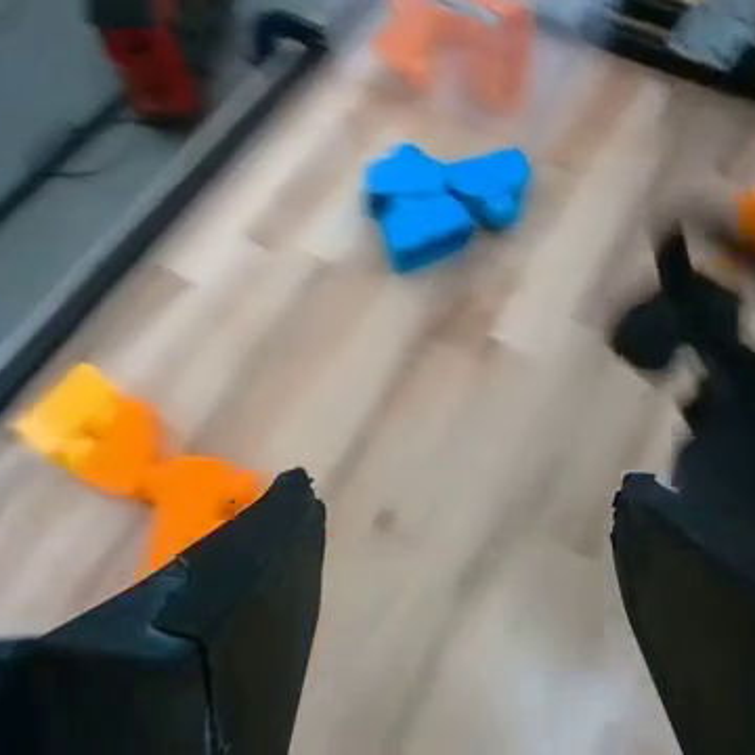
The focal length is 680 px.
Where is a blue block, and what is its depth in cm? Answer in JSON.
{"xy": [428, 227], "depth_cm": 50.8}
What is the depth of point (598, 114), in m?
0.595
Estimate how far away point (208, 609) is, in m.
0.064
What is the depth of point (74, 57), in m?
1.915
